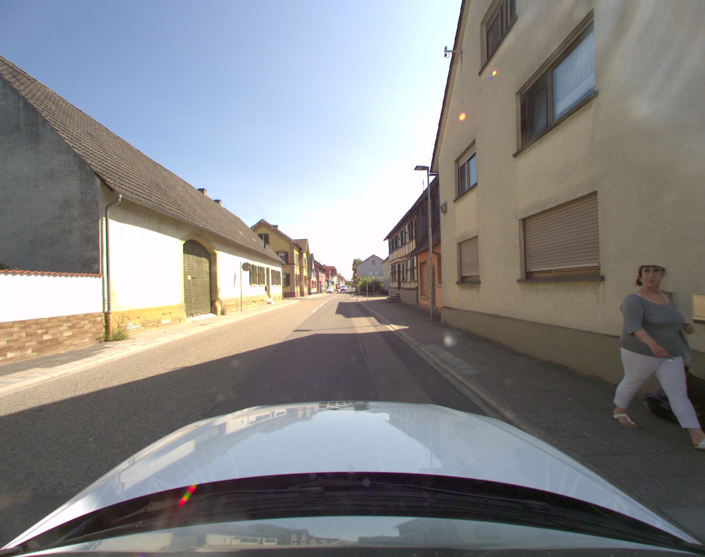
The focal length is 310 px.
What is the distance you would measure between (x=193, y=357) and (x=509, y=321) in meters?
7.12

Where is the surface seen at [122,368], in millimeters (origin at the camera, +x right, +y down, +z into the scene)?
(-4601, 1780, 5966)

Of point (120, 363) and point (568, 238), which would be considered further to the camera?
point (120, 363)

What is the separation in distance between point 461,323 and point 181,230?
39.2 feet

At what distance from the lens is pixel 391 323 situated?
12.4 metres

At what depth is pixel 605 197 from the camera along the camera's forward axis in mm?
4570

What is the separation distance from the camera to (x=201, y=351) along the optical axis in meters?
7.38

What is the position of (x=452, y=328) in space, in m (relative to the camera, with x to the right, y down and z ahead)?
(3.25, 1.63, 10.28)

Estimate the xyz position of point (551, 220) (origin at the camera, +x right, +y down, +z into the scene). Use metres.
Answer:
(3.65, -1.04, 5.90)

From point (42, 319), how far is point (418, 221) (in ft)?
59.2

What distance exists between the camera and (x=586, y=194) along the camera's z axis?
4936 mm

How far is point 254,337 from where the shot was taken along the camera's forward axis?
9.40 m

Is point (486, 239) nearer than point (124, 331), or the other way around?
point (486, 239)

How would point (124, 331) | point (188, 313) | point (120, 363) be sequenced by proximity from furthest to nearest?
point (188, 313)
point (124, 331)
point (120, 363)

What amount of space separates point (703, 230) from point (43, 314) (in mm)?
11454

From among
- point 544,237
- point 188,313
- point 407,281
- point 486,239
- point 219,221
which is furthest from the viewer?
point 407,281

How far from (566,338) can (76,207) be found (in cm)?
1247

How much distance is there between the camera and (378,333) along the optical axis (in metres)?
9.77

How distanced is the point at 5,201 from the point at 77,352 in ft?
18.2

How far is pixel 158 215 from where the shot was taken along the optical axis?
11.6 metres

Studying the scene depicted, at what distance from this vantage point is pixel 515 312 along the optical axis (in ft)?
22.8

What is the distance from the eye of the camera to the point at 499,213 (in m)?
7.52

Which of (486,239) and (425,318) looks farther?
(425,318)
